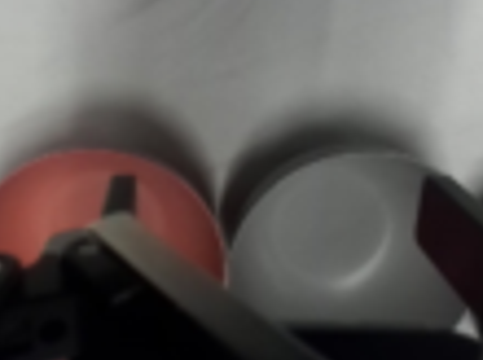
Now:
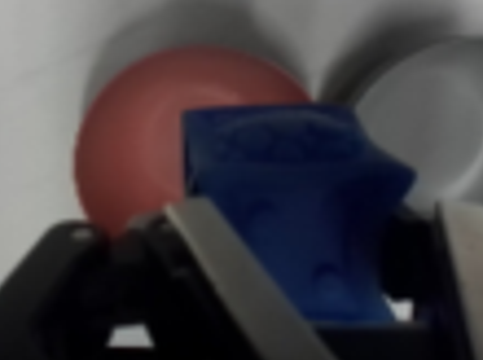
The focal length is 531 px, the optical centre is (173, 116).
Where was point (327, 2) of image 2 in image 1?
[231, 99]
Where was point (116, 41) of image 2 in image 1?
[18, 129]
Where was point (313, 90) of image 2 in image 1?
[218, 182]
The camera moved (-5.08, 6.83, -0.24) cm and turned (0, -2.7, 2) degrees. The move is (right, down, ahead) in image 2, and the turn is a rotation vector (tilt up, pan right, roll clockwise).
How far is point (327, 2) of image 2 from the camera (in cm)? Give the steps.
Same point in image 1: (231, 99)
Lens distortion: small
Corrected for the turn = (231, 99) rotated by (0, 2.7, -2) degrees = (256, 96)
Shift in y = 96 - 2 = 94 px
Pixels from centre = 96 - 116 = -20 px
Depth = (focal length * move down - pixels from centre * move ahead) / shift = (531 * 6.83 - (-20) * (-0.24)) / 94 = (3626.73 - 4.8) / 94 = 3621.93 / 94 = 38.5 cm
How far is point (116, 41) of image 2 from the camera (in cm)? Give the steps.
Same point in image 1: (18, 129)
Lens distortion: small
Corrected for the turn = (18, 129) rotated by (0, 2.7, -2) degrees = (45, 134)
Shift in y = 134 - 41 = 93 px
Pixels from centre = 134 - 116 = 18 px
Depth = (focal length * move down - pixels from centre * move ahead) / shift = (531 * 6.83 - 18 * (-0.24)) / 93 = (3626.73 - (-4.32)) / 93 = 3631.05 / 93 = 39.0 cm
